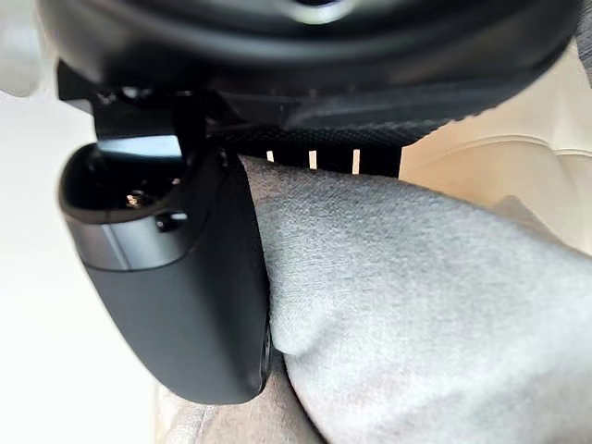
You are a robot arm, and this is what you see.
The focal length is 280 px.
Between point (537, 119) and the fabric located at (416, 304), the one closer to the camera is the fabric located at (416, 304).
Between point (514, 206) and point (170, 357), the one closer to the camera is point (170, 357).
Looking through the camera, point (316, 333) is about 8.1cm away.
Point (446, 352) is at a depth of 8.2cm.
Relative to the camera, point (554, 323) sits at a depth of 8.0cm.
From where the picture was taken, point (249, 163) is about 8.7cm away.
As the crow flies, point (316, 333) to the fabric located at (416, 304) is 3.0cm.
